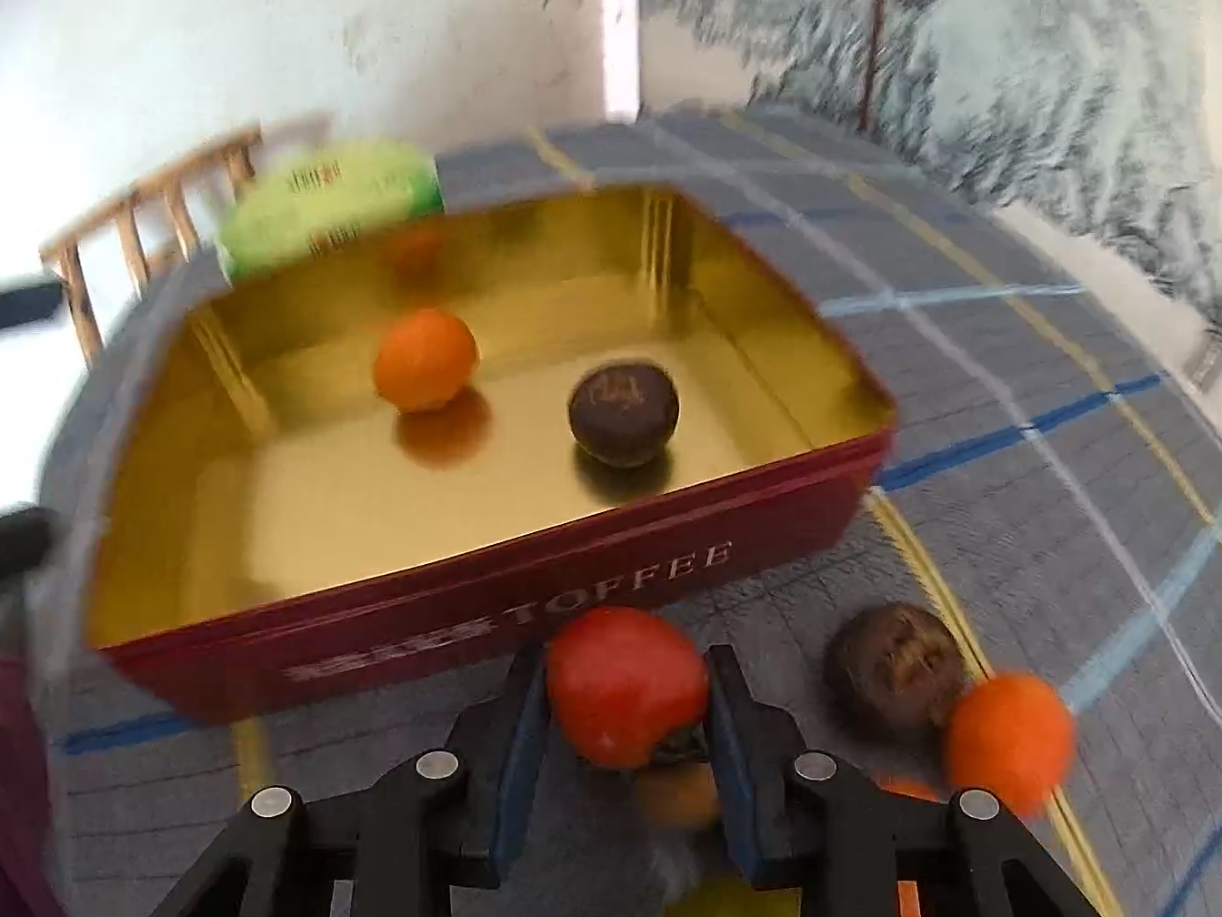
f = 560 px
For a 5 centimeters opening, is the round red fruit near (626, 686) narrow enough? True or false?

true

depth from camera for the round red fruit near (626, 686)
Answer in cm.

Approximately 9.8 centimeters.

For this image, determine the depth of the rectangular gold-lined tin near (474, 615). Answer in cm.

That's 12.9 centimeters.

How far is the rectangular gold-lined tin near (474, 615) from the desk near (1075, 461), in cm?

Somewhere around 26.4 centimeters.

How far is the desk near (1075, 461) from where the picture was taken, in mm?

That's 201 millimeters.

